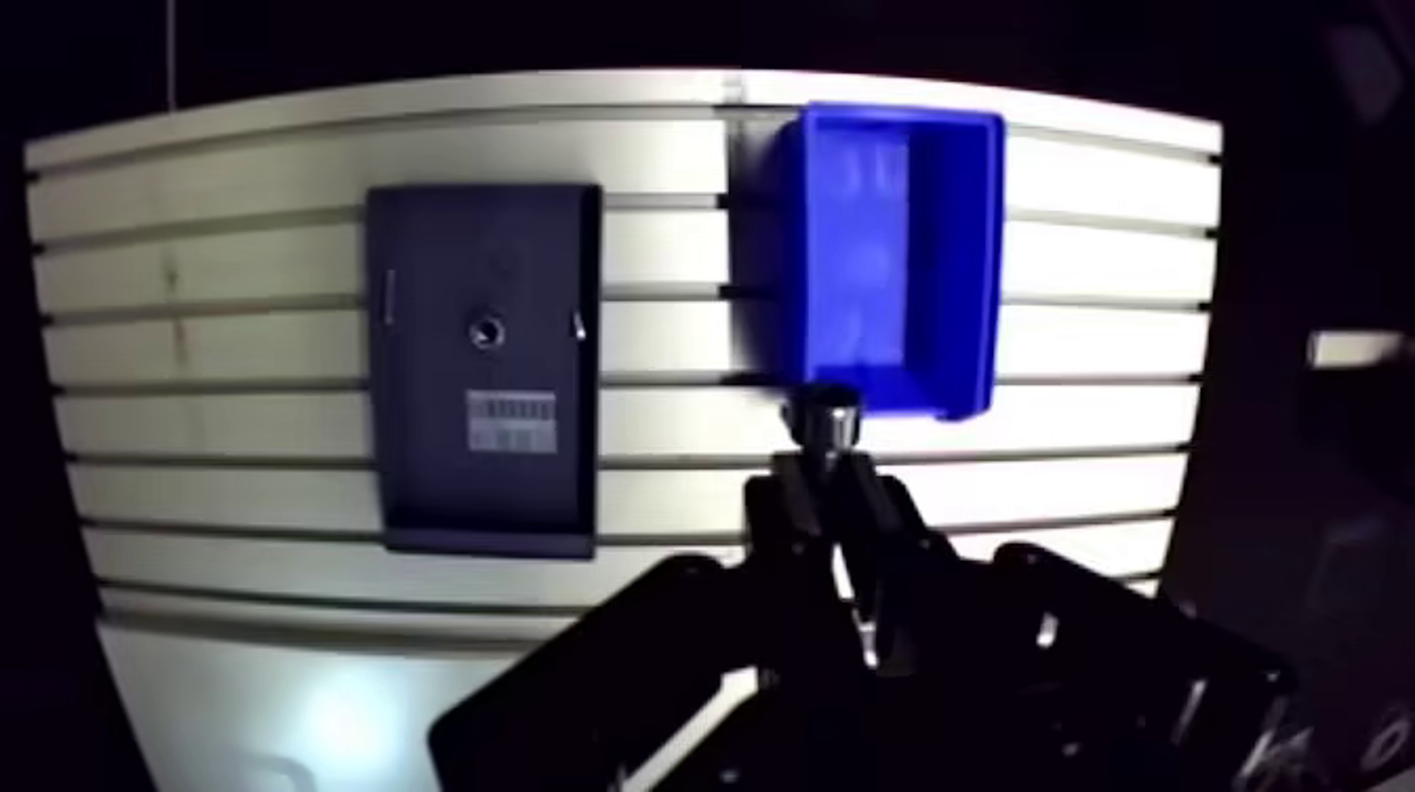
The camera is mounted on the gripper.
### I'm curious how long the dark tray is.
[A] 12.5 cm [B] 4.5 cm [C] 20.8 cm [D] 7.5 cm
[C] 20.8 cm

### Camera-wise, the slotted table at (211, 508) or the blue bin, which is closer?
[A] the slotted table [B] the blue bin
[B] the blue bin

### Say the depth of the dark tray.
[A] 64.9 cm [B] 45.6 cm [C] 92.4 cm
[B] 45.6 cm

### What's the 3D distance the dark tray at (430, 453) to the slotted table?
[A] 16.8 cm [B] 7.8 cm
[A] 16.8 cm

